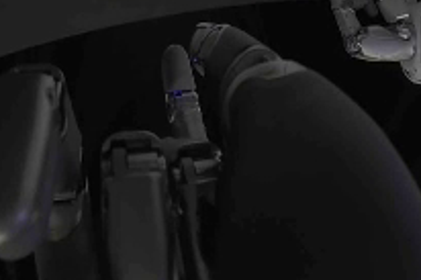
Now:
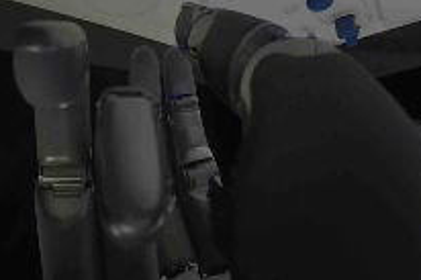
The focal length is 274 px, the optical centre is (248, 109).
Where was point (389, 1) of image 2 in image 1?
out of view
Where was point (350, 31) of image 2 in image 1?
out of view
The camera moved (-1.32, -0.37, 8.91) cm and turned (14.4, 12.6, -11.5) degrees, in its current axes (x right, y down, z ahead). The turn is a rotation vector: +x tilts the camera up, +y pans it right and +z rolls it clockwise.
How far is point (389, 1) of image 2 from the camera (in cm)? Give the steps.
In image 1: out of view, so can't triangulate
Depth ~ 26.1 cm
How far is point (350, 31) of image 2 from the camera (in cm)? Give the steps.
In image 1: out of view, so can't triangulate
Depth ~ 28.4 cm
